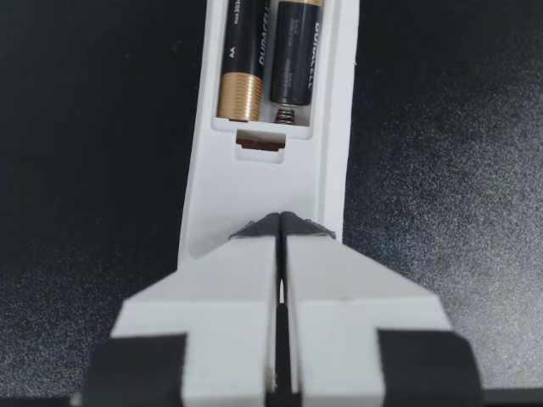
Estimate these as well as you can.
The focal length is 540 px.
The z-distance from the camera to pixel (289,60) is 167 mm.
The camera sees pixel (24,370) at a depth of 185 mm.
In camera coordinates, pixel (409,255) has a depth of 192 mm.
The Euclidean distance from pixel (523,254) to pixel (409,255) measures 41 mm.
Measured from the camera, pixel (523,254) is 194 mm away.
